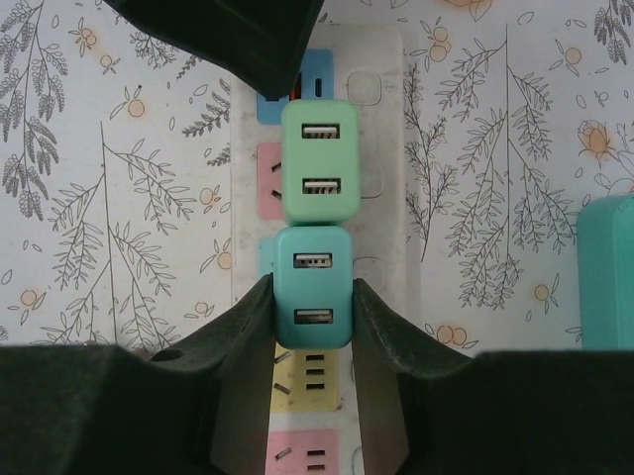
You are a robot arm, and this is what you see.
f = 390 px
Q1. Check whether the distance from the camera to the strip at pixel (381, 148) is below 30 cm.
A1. yes

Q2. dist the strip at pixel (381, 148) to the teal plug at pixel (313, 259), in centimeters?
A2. 7.3

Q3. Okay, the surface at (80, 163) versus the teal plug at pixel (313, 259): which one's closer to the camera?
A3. teal plug at pixel (313, 259)

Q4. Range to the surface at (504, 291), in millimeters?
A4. 209

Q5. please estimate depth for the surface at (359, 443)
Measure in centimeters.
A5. 9.5

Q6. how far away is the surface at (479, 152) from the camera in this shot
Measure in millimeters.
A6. 210

